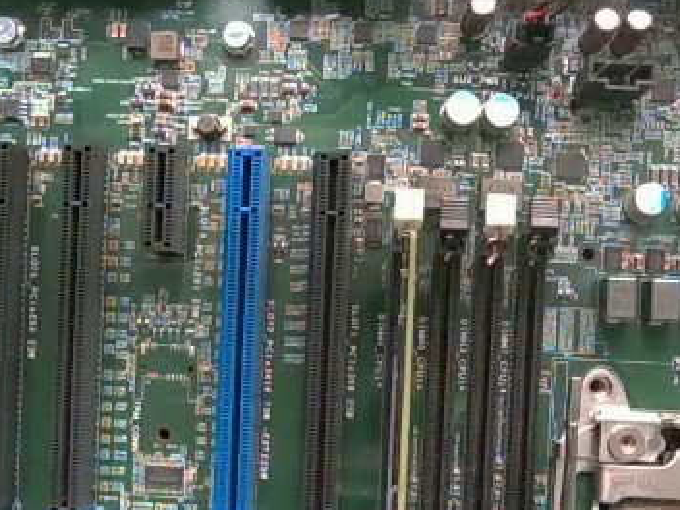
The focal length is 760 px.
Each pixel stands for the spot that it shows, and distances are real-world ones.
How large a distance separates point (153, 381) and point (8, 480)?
0.141 feet

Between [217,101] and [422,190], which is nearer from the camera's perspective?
[422,190]

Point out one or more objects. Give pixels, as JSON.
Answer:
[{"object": "ram", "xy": [402, 427]}]

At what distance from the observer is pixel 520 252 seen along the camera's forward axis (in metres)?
0.184

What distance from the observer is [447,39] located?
0.638 ft

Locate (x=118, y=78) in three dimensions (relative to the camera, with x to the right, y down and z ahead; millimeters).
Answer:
(-56, -44, 198)

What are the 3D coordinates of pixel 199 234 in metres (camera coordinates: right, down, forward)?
(-0.035, -0.005, 0.192)

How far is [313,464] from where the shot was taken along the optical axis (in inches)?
7.02

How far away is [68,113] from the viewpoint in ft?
0.647

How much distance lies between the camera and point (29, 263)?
0.636 ft

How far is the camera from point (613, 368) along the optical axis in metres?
0.183

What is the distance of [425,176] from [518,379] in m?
0.054

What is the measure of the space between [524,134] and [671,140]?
36 mm

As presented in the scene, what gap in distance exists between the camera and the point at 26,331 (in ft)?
0.630

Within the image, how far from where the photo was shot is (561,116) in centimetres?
19.1

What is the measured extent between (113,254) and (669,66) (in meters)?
0.145

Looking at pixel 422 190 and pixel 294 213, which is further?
pixel 294 213
